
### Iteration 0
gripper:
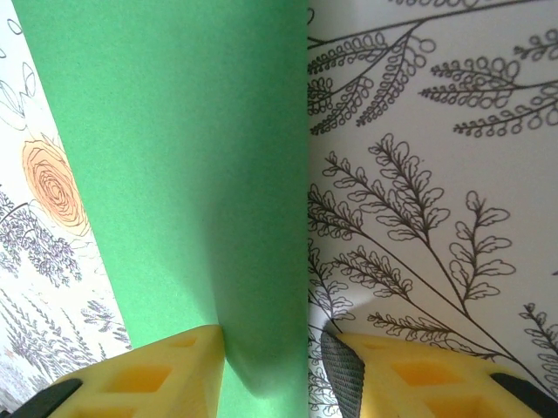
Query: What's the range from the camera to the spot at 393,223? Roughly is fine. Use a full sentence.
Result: Looking through the camera, the spot at 393,223 is about 7 cm away.

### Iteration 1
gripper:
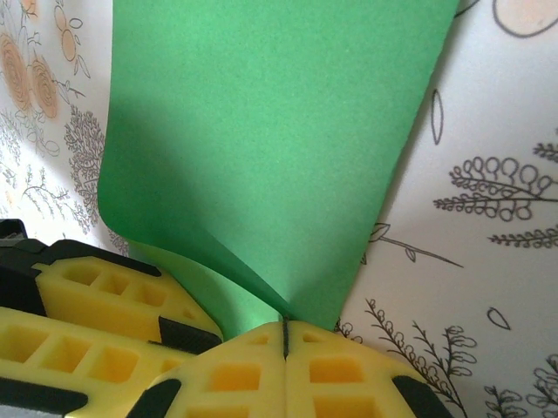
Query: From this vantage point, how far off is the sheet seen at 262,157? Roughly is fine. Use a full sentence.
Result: The distance from the camera to the sheet seen at 262,157 is 8 cm.

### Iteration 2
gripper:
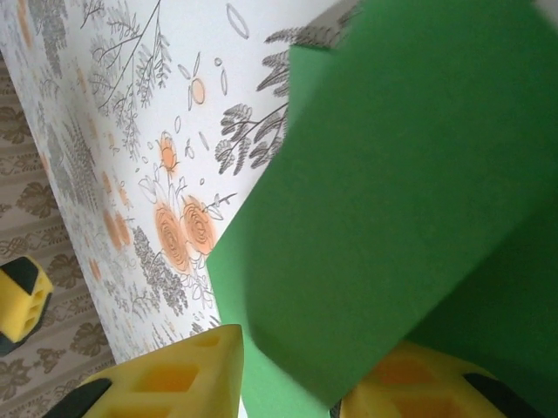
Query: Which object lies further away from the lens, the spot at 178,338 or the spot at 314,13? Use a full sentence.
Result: Measured from the camera, the farther of the spot at 178,338 and the spot at 314,13 is the spot at 178,338.
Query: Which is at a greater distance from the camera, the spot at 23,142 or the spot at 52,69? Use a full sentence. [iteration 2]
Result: From the camera's viewpoint, the farther of the spot at 23,142 and the spot at 52,69 is the spot at 23,142.
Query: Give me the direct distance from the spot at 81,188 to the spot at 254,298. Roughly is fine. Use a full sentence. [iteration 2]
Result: Measured point to point, the spot at 81,188 and the spot at 254,298 are 35 cm apart.
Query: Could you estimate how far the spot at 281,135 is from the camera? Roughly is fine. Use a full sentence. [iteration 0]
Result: Looking through the camera, the spot at 281,135 is about 7 cm away.
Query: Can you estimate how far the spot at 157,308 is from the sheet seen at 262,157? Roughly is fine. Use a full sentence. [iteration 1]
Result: Measured point to point, the sheet seen at 262,157 and the spot at 157,308 are 7 cm apart.
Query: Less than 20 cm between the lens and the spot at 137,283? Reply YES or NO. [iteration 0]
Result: YES
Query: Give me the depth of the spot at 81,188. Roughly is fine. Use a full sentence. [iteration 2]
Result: The estimated depth of the spot at 81,188 from the camera is 37 cm.
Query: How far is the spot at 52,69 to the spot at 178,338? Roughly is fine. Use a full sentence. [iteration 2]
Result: The distance separating the spot at 52,69 and the spot at 178,338 is roughly 27 cm.
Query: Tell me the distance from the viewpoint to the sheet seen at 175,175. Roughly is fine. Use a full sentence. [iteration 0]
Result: The estimated depth of the sheet seen at 175,175 from the camera is 9 cm.
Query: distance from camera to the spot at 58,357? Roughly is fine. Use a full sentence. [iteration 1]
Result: The depth at the spot at 58,357 is 9 cm.
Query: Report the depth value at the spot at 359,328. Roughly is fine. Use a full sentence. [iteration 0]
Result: The camera is separated from the spot at 359,328 by 8 cm.
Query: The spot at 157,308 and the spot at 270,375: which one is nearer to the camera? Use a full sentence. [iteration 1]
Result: Between the spot at 157,308 and the spot at 270,375, the one closer to the camera is the spot at 270,375.
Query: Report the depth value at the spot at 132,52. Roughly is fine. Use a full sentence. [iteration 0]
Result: The estimated depth of the spot at 132,52 from the camera is 8 cm.
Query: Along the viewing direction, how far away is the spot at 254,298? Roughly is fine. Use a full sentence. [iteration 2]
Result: The estimated depth of the spot at 254,298 from the camera is 9 cm.
